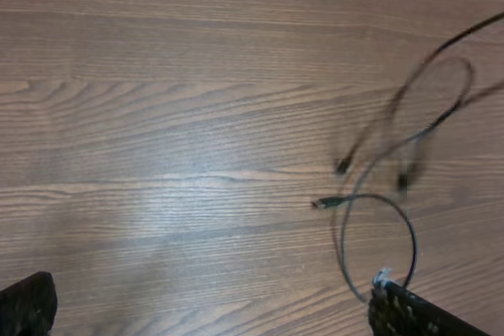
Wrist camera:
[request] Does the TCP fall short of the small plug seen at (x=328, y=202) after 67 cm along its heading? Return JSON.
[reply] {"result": false}
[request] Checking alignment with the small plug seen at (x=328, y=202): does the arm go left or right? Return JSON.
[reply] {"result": "right"}
